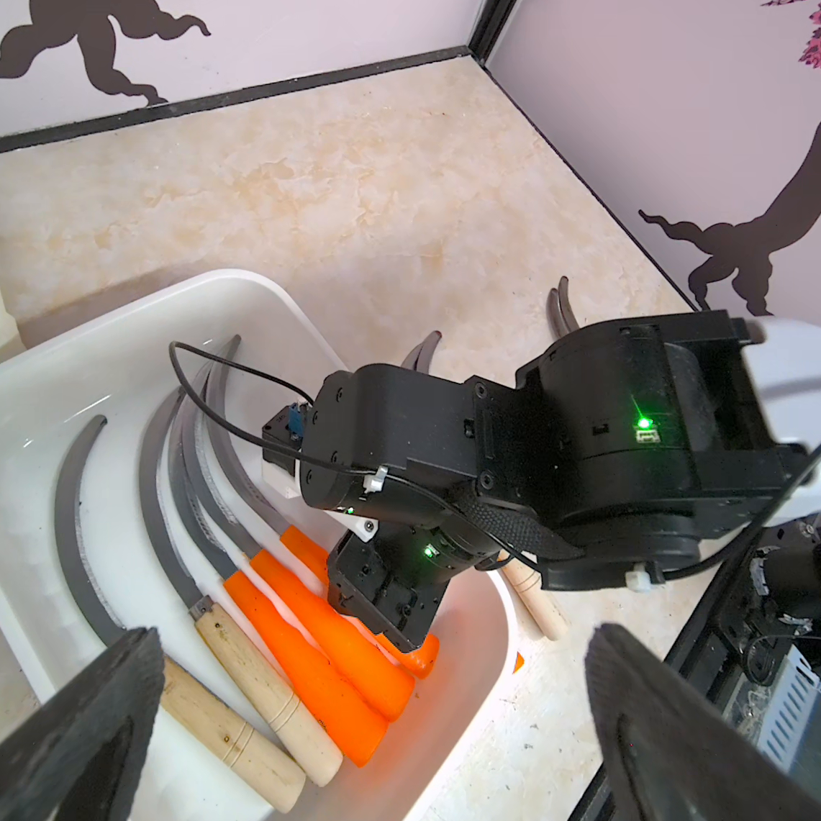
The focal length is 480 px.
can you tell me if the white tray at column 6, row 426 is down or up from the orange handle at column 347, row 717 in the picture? up
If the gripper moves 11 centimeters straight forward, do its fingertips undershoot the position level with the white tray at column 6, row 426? yep
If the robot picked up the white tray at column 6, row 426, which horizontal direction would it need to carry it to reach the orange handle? right
